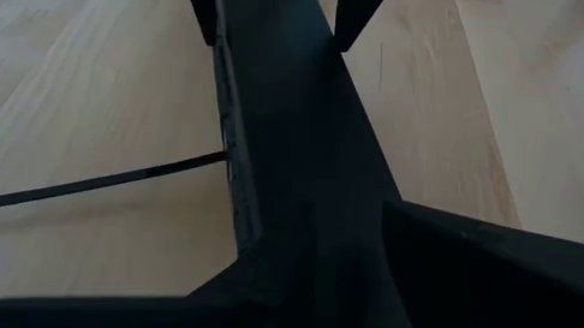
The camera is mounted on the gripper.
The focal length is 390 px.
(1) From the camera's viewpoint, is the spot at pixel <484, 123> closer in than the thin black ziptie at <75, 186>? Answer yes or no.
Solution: No.
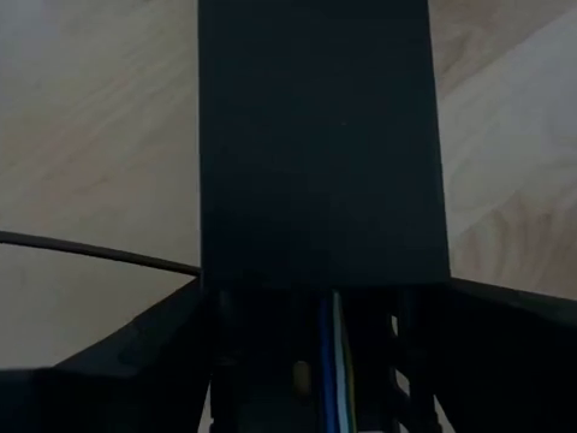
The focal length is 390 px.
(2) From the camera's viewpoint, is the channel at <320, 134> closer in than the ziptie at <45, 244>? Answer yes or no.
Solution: Yes.
